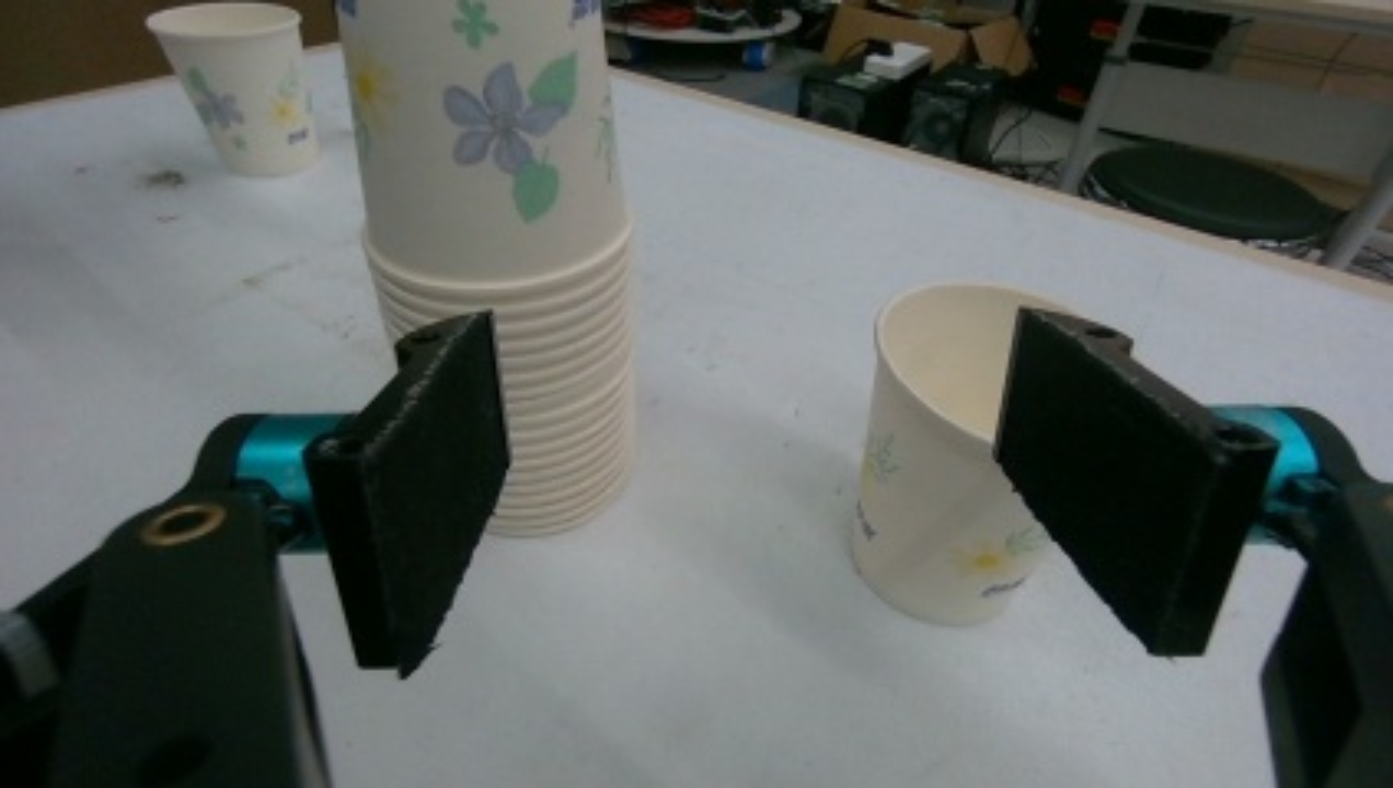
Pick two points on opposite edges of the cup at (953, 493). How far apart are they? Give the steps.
Real size ≈ 9.7 cm
Opposite edges: (946, 622), (965, 288)
Apparent size = √((965 - 946)² + (622 - 288)²) = 335 px
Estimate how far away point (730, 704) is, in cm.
19.0
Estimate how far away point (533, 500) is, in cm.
21.7
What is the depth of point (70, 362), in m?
0.283
